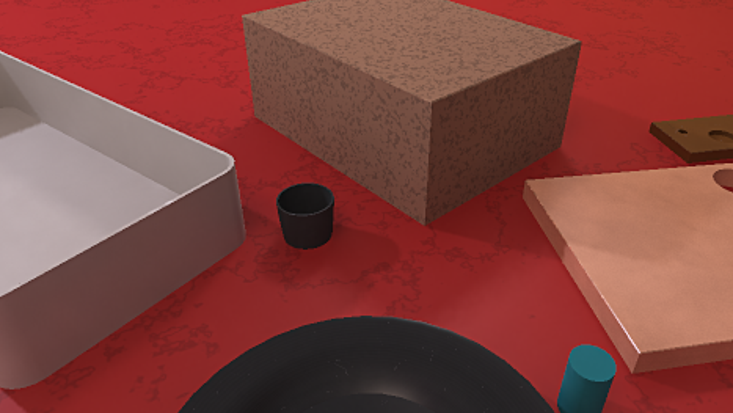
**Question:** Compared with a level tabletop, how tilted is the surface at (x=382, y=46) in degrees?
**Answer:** approx. 0 degrees

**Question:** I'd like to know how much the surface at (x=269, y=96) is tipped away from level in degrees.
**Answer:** approx. 90 degrees

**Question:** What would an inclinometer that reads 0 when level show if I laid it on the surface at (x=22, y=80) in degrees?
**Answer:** approx. 90 degrees

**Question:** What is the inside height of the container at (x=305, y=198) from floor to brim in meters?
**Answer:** approx. 0.024 m

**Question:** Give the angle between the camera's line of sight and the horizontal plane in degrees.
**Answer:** approx. 36 degrees

